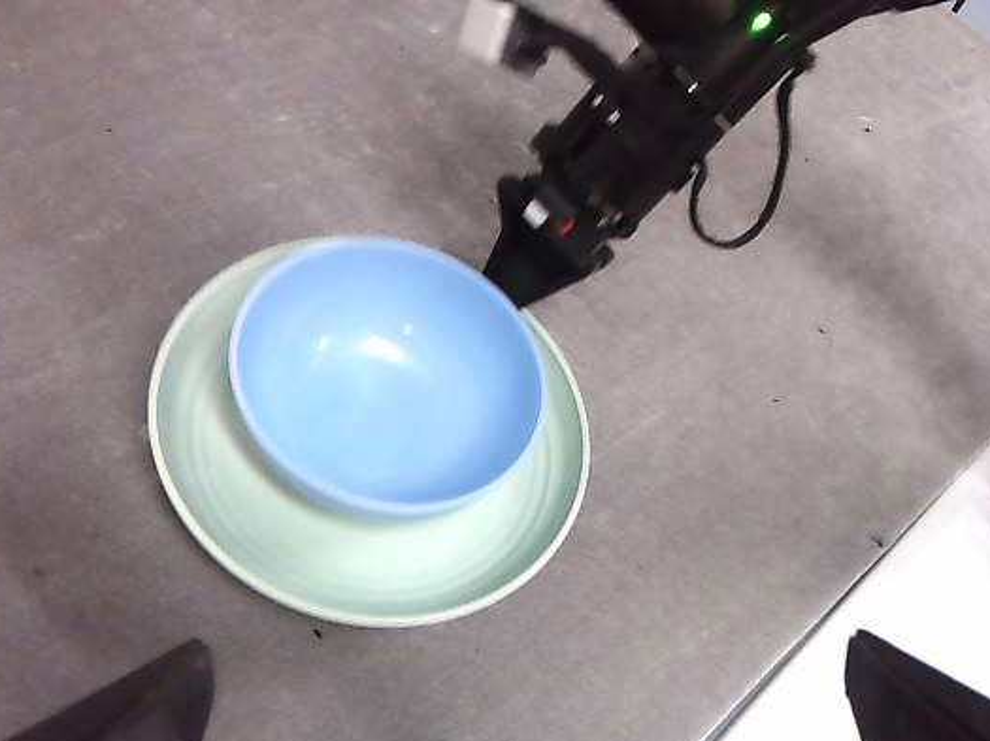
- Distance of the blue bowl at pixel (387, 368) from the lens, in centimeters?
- 44.3 centimeters.
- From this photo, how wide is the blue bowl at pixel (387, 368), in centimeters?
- 14.7 centimeters.
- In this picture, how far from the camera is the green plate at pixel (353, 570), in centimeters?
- 39.7 centimeters.
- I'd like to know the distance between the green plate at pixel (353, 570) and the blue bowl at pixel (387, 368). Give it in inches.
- 4.3 inches.
